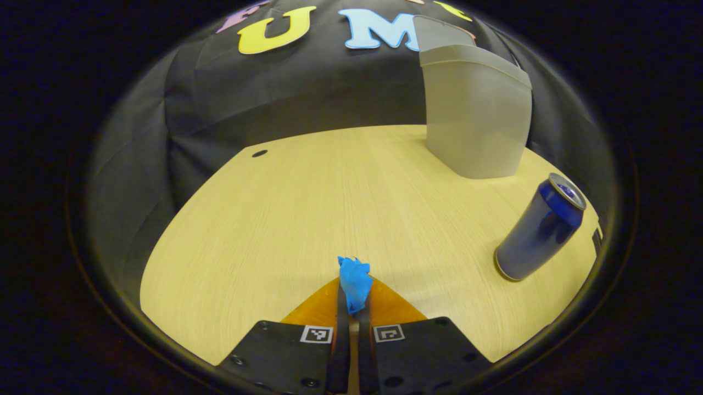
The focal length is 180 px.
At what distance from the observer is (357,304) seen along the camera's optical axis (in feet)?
0.311

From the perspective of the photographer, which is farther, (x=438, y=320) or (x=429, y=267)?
(x=429, y=267)

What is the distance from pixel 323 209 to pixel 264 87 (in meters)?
0.647

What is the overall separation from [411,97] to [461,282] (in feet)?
2.449

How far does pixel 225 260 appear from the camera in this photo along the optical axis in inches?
7.54

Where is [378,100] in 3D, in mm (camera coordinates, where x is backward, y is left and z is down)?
(-596, -118, -463)

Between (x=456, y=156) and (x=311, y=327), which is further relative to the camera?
(x=456, y=156)

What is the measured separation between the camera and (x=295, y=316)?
0.078 metres

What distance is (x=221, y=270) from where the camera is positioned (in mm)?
176

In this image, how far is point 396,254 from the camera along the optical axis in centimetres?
18.5

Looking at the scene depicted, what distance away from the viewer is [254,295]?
15.0cm

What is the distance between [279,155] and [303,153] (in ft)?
0.297

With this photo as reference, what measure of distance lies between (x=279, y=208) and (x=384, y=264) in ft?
0.648

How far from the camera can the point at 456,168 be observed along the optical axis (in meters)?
0.311

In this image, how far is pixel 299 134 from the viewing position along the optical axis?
67.7 cm

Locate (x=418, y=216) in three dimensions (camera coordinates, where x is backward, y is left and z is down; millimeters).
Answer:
(-230, -96, 24)
